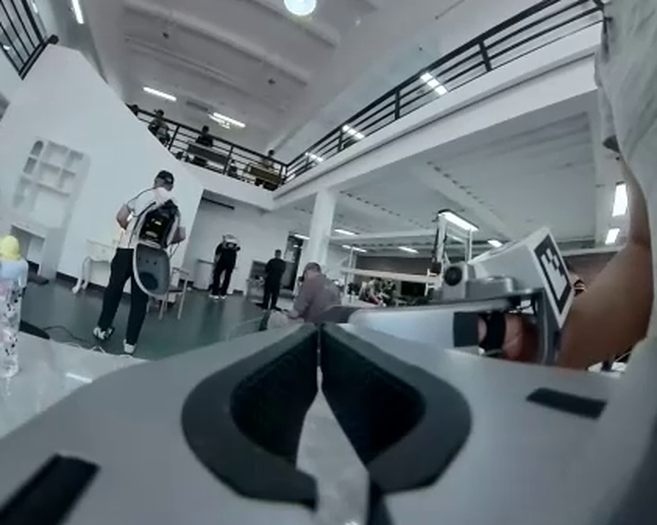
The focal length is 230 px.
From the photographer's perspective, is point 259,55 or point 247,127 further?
point 247,127

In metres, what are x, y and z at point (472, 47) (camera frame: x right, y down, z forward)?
(1.616, -2.187, 1.641)

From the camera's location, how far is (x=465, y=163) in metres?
2.492

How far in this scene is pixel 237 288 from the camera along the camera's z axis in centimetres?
576.8

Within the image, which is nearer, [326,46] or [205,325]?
[205,325]

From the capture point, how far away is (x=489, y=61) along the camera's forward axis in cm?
150.8

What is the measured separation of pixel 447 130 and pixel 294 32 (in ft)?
15.654

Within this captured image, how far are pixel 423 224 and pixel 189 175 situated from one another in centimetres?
490.0

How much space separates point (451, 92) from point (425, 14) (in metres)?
2.331

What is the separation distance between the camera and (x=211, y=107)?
6.309 metres

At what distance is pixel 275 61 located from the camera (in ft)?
14.478

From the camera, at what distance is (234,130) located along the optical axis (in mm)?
7334

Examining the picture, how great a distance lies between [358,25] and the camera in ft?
11.234

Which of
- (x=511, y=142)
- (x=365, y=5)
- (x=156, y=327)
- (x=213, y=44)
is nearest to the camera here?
(x=511, y=142)

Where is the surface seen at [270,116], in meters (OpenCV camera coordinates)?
(-1.964, -4.879, 6.793)

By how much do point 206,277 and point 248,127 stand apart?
18.152 feet

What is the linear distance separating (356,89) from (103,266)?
5.794m

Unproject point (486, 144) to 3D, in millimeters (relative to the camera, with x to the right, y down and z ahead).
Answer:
(1731, -1181, 2064)

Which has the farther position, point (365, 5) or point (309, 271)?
point (365, 5)

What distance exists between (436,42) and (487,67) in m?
3.236

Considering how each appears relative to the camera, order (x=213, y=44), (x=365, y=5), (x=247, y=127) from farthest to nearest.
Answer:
(x=247, y=127) → (x=213, y=44) → (x=365, y=5)

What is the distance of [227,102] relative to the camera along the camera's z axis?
610.5 centimetres

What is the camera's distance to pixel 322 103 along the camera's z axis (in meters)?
4.681
